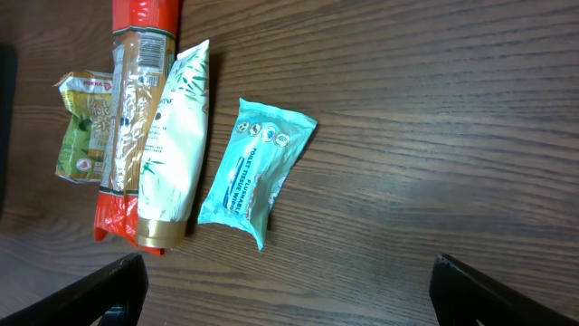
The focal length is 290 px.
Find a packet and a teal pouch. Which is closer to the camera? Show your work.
Packet: at (85, 85), depth ~ 34.0 cm
Teal pouch: at (272, 130), depth ~ 26.1 cm
Comparison: 26.1 < 34.0
Answer: teal pouch
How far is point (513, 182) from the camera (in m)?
0.207
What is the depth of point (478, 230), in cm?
21.4
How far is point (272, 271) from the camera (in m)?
0.279
